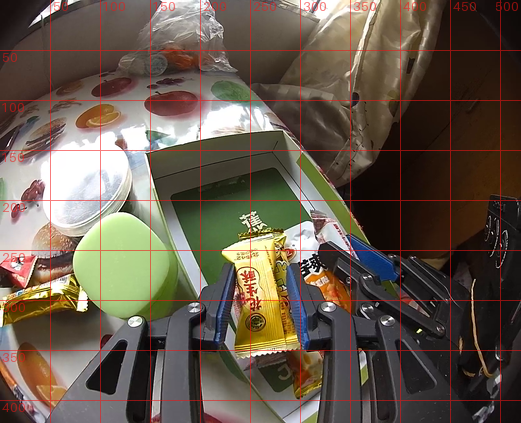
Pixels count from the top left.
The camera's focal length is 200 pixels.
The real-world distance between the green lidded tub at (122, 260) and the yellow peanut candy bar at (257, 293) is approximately 7 cm.
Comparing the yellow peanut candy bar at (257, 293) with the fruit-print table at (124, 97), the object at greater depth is the fruit-print table.
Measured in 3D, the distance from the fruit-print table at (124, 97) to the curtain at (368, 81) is 55 cm.
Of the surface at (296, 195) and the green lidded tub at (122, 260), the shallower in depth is the green lidded tub at (122, 260).
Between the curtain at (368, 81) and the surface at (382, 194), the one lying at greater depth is the surface at (382, 194).
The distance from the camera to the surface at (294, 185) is 22 cm.
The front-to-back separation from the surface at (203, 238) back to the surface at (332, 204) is 3 cm.
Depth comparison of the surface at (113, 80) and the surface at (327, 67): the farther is the surface at (327, 67).
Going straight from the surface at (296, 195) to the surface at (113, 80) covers 40 cm.
